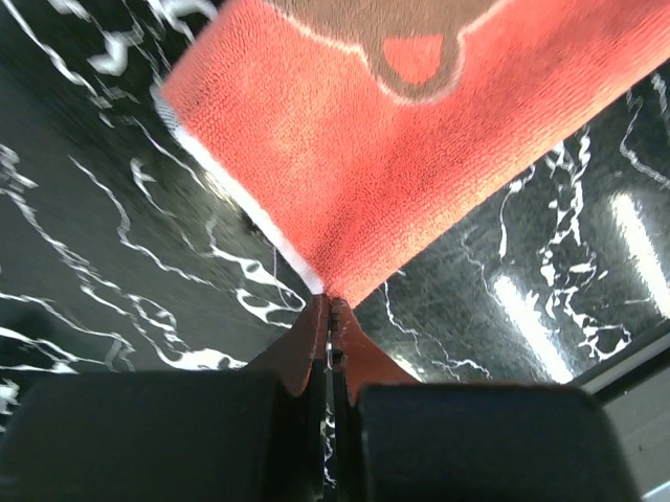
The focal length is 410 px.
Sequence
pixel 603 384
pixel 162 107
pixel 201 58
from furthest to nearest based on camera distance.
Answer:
1. pixel 603 384
2. pixel 162 107
3. pixel 201 58

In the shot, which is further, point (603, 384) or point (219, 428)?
point (603, 384)

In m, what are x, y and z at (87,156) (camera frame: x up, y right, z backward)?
(0.042, -0.106, -0.172)

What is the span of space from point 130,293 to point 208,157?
8.9 cm

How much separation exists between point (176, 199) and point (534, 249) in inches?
7.37

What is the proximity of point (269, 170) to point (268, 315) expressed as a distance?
0.085 m

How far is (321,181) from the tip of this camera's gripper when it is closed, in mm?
52

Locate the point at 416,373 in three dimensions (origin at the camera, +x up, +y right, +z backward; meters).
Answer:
(-0.073, 0.049, -0.249)

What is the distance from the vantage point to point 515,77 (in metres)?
0.154

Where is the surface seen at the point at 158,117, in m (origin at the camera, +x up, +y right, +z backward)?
(0.058, -0.075, -0.170)

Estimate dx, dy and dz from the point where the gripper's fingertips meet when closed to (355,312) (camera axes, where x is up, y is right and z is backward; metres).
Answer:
(-0.012, 0.012, -0.075)

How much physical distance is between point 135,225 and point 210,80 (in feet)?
0.260

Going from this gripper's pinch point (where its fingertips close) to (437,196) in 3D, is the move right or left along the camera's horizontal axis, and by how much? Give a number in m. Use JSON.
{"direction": "right", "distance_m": 0.041}

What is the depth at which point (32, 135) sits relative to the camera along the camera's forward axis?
166 mm

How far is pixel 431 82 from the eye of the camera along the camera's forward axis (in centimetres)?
16.0

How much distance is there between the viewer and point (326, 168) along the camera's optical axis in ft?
0.545

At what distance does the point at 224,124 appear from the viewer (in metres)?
0.155

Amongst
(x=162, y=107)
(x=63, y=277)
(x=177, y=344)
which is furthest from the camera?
(x=177, y=344)

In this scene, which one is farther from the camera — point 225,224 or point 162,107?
point 225,224

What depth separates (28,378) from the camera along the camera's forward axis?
21.2cm

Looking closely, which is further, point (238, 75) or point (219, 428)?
point (238, 75)

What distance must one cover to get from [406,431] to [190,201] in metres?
0.176

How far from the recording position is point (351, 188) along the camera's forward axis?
167 mm

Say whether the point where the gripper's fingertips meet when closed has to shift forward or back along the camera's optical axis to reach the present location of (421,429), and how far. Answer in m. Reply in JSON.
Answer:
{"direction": "back", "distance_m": 0.118}

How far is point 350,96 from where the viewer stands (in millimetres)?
159

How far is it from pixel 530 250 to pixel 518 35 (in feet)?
0.373

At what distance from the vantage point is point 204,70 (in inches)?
5.80
